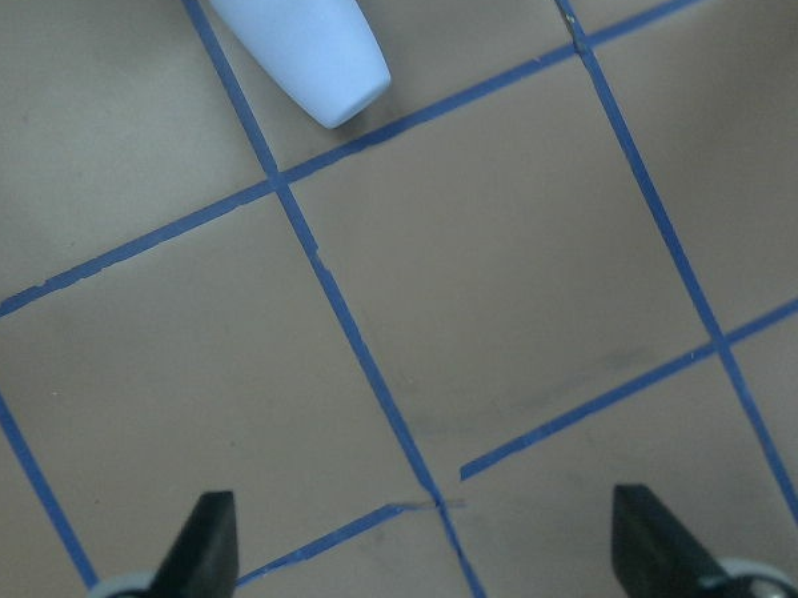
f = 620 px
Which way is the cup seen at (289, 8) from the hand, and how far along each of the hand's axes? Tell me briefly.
6.7 centimeters to the left, 20.3 centimeters up and 24.7 centimeters forward from the fingertips.
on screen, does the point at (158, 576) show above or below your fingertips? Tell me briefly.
The point at (158, 576) appears below the fingertips in the image.
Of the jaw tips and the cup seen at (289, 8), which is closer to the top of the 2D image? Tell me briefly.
The cup seen at (289, 8) is closer to the top edge than the jaw tips.
